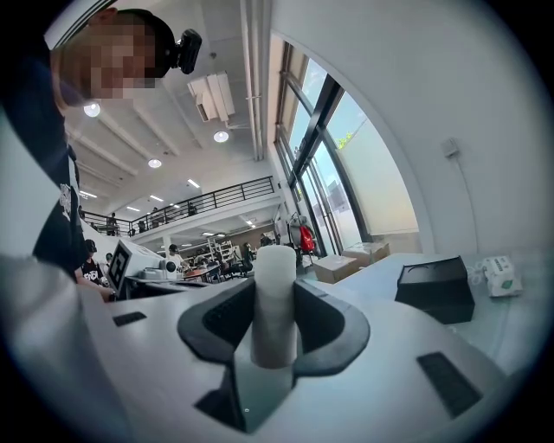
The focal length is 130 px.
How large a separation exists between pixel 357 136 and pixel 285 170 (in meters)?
3.354

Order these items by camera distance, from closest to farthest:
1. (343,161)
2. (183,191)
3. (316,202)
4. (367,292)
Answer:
(367,292)
(343,161)
(316,202)
(183,191)

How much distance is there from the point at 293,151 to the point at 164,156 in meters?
5.963

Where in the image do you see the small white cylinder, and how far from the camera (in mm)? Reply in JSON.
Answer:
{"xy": [275, 294], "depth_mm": 91}

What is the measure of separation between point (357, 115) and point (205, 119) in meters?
3.833

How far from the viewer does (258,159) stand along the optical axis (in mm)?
5451

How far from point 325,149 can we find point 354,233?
147.2 centimetres

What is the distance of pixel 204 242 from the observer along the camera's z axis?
5325 millimetres

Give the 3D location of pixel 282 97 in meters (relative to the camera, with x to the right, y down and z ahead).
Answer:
(0.178, -3.281, 2.806)

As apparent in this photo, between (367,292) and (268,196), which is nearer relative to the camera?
(367,292)

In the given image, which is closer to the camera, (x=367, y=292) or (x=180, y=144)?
(x=367, y=292)

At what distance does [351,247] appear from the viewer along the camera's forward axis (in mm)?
1439

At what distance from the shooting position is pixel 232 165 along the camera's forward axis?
205.96 inches

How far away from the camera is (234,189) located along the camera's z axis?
5.267 meters

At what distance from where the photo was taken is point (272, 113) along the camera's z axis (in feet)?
10.938

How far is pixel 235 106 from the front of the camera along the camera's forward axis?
10.800 feet

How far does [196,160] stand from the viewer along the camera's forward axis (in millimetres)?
5000

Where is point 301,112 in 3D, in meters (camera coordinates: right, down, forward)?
(0.593, -2.431, 2.522)
